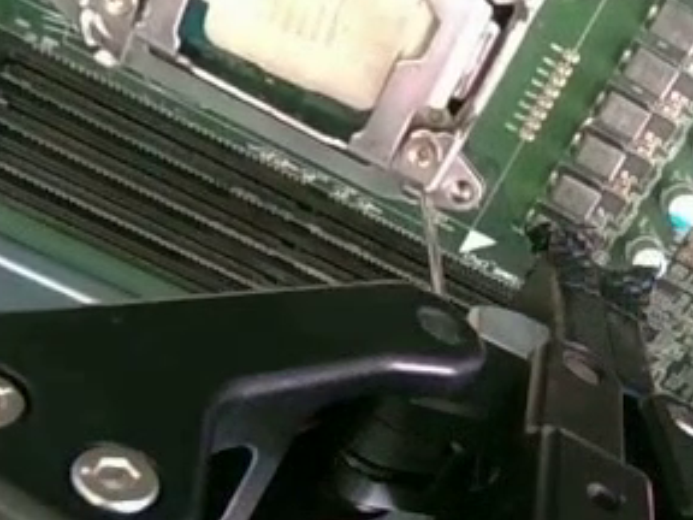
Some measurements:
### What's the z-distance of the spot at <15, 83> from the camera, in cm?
The camera is 22.3cm from the spot at <15, 83>.

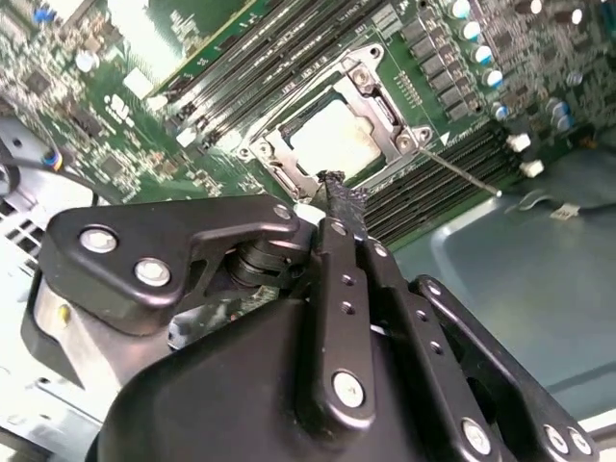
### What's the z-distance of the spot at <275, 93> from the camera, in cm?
The camera is 21.4cm from the spot at <275, 93>.

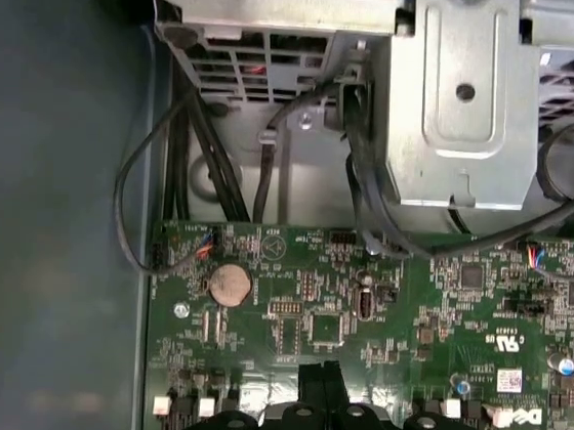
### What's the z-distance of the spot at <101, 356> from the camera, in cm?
The camera is 15.6cm from the spot at <101, 356>.

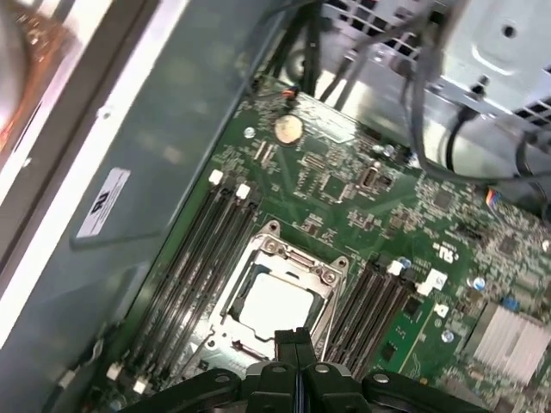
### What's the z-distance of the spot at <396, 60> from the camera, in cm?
The camera is 25.8cm from the spot at <396, 60>.

